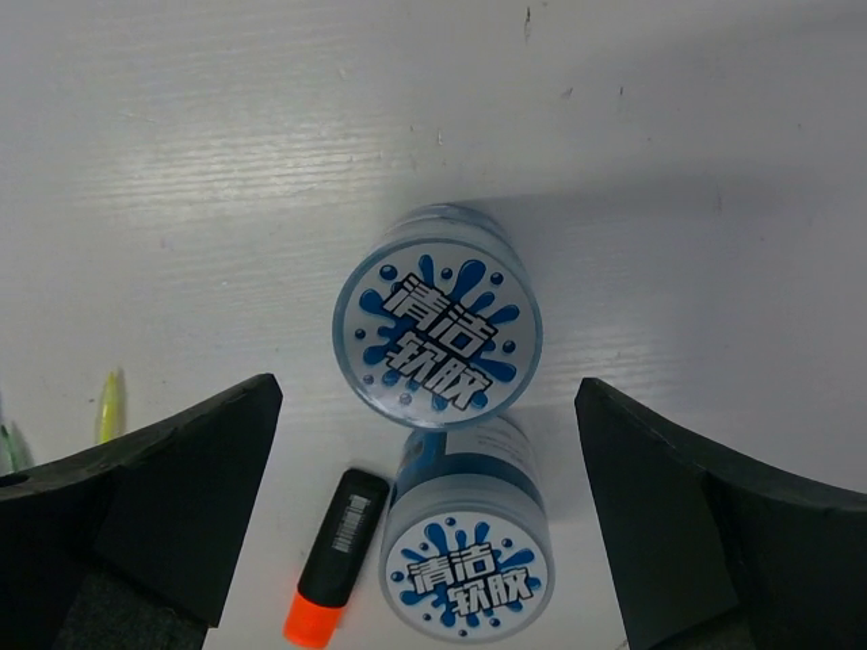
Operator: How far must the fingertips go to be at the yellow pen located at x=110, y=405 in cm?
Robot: 18.6 cm
